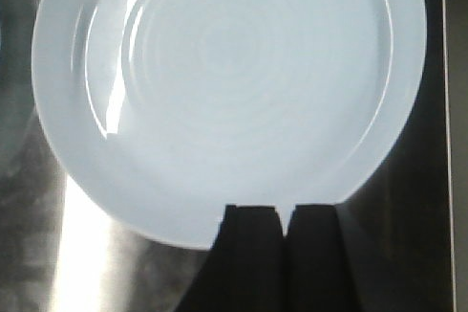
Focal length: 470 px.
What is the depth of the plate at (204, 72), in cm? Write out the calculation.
Real span ≈ 18.2 cm
Endpoints: (32, 72), (421, 72)
Span in pixels = 421 - 32 = 389 px
Distance from the camera = focal length × real span / span in pixels = 470 × 18.2 / 389 = 22.0 cm
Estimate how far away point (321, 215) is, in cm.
10.6
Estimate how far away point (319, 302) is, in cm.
8.0
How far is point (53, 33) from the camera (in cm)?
23.9
